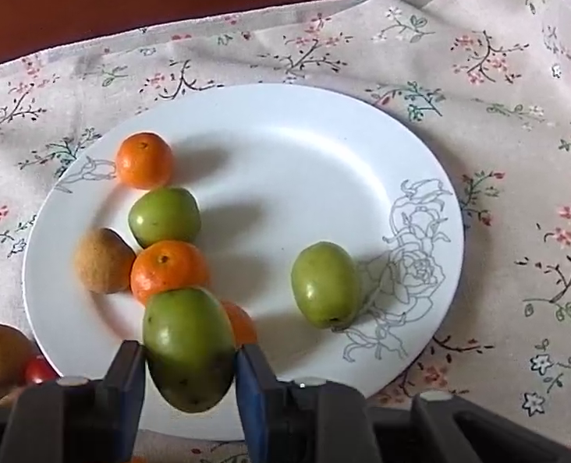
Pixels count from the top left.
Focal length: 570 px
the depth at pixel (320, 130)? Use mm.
~306 millimetres.
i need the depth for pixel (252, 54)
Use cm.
~36.9 centimetres.
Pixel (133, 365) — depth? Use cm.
~12.0 centimetres.
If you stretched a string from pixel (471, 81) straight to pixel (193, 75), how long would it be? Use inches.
~6.8 inches.
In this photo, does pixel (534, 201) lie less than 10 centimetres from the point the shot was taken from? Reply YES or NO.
NO.
